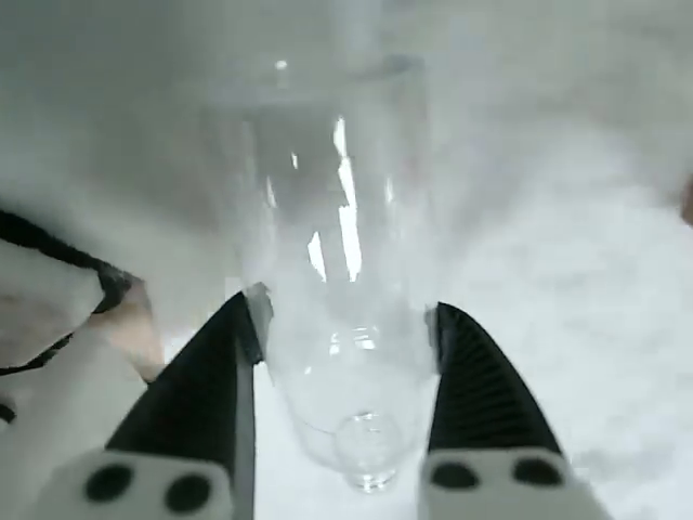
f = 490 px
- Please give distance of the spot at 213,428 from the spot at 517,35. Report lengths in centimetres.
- approximately 11.8 cm
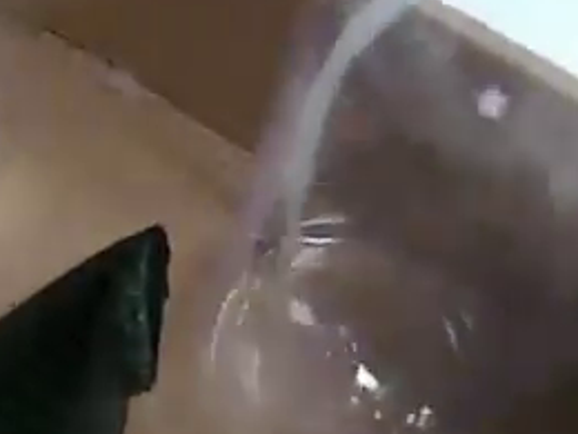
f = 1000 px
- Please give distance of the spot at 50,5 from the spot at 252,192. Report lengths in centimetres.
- approximately 4.7 cm
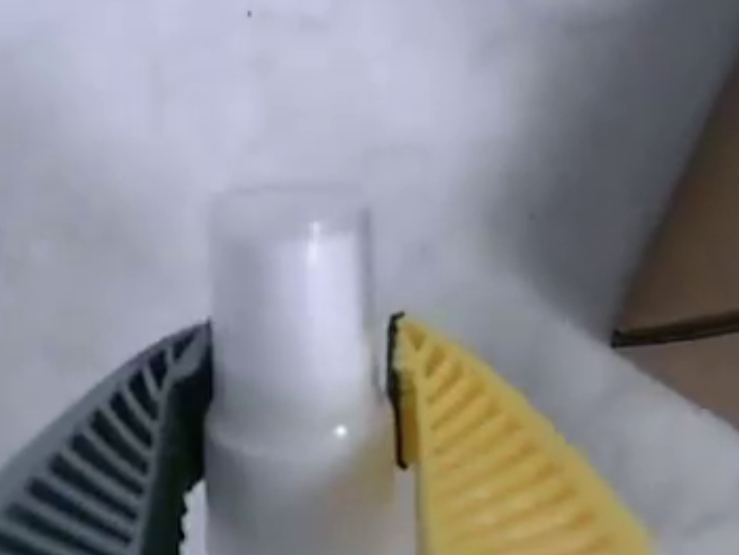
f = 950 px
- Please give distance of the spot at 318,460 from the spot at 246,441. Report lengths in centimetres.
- approximately 0.9 cm
